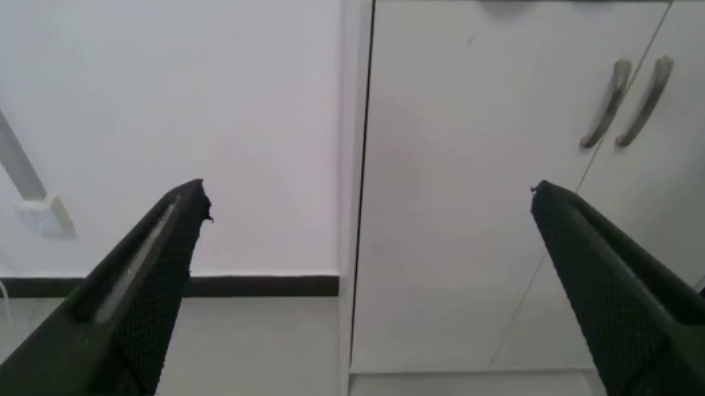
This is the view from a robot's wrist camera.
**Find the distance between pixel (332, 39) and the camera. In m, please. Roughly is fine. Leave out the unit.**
0.57

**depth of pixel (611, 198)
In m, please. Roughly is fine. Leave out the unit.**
0.46

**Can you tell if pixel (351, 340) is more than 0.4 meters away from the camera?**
yes

